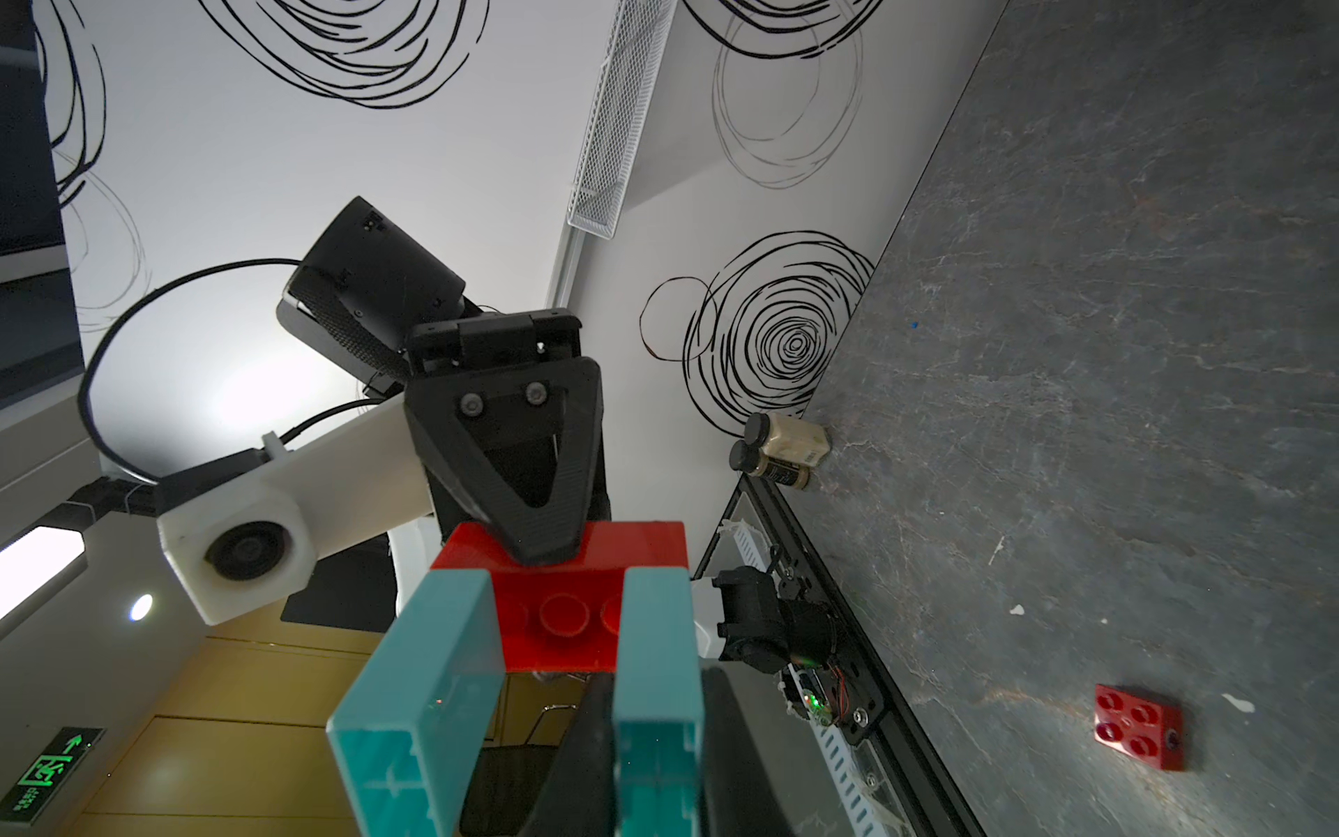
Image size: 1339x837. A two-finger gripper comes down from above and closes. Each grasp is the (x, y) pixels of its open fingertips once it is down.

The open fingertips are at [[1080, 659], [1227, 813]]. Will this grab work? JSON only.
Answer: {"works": true}

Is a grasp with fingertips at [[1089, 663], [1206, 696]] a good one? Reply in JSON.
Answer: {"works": false, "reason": "slips"}

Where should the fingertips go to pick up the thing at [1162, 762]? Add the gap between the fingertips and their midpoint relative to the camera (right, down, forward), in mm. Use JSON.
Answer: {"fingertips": [[1089, 705], [1207, 751]], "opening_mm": 54, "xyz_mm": [292, 173, 280]}

